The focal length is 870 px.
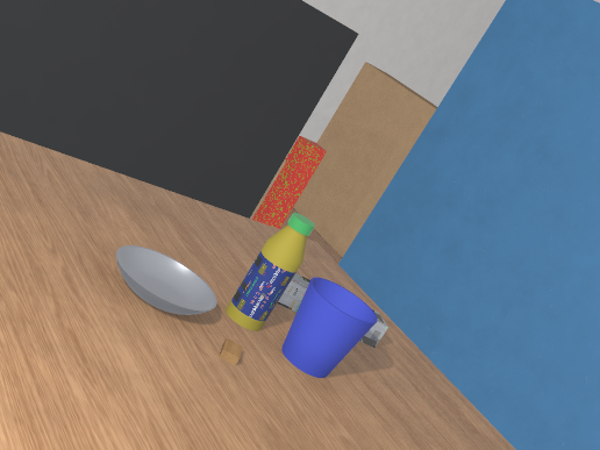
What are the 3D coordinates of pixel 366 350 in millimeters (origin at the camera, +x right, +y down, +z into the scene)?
(92, 172, 1195)

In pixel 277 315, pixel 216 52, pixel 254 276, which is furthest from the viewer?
pixel 216 52

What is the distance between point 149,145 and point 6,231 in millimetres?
660

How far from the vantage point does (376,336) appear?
1.214 m

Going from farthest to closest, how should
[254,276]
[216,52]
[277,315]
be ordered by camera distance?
[216,52]
[277,315]
[254,276]

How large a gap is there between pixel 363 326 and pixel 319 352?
6.0 cm

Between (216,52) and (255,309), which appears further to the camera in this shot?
(216,52)

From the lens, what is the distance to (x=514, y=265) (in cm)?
135.4

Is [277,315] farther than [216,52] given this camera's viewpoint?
No

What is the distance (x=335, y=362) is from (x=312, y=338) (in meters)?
0.044

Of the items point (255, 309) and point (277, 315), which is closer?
point (255, 309)

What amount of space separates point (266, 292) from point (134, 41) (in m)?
0.614

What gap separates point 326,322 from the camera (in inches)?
38.76

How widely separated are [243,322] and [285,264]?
88 millimetres

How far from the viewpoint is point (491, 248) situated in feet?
4.576

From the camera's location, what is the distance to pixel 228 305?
3.436 ft

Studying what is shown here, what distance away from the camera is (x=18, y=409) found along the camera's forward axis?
0.650 m

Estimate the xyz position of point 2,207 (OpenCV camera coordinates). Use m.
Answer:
(-0.330, -0.019, 0.960)

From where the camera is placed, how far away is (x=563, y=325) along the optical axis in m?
1.267

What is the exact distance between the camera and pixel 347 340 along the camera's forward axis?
3.264 feet

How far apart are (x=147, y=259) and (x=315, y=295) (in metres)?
0.201

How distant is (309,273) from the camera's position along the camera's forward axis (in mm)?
1370

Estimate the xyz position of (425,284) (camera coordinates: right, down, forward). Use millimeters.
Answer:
(211, 100, 1474)
